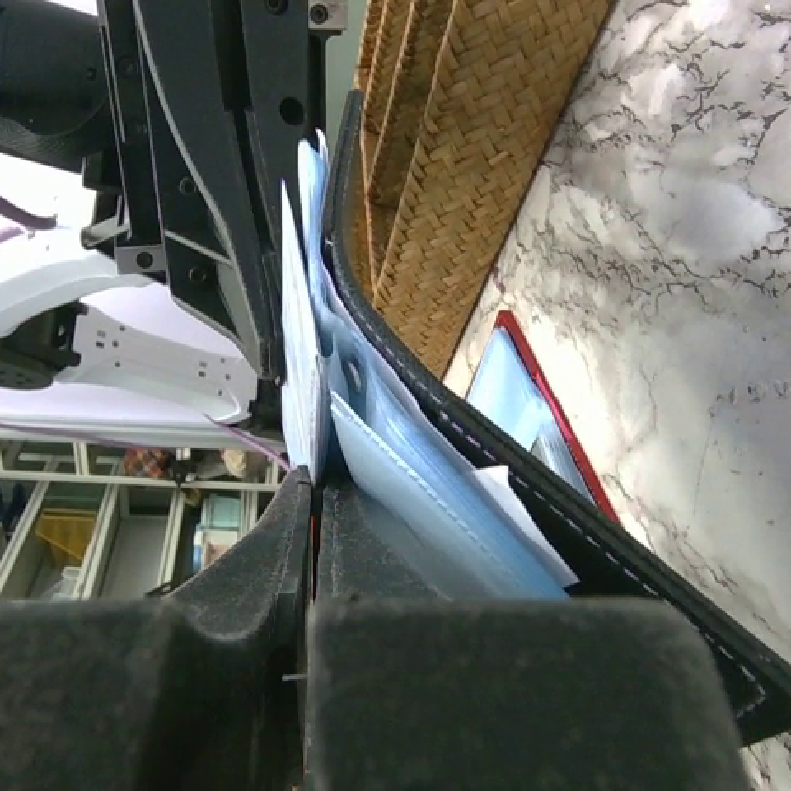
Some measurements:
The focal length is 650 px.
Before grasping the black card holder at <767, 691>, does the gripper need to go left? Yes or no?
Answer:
No
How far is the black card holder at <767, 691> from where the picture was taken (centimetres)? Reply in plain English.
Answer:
Roughly 8.6 cm from the viewpoint.
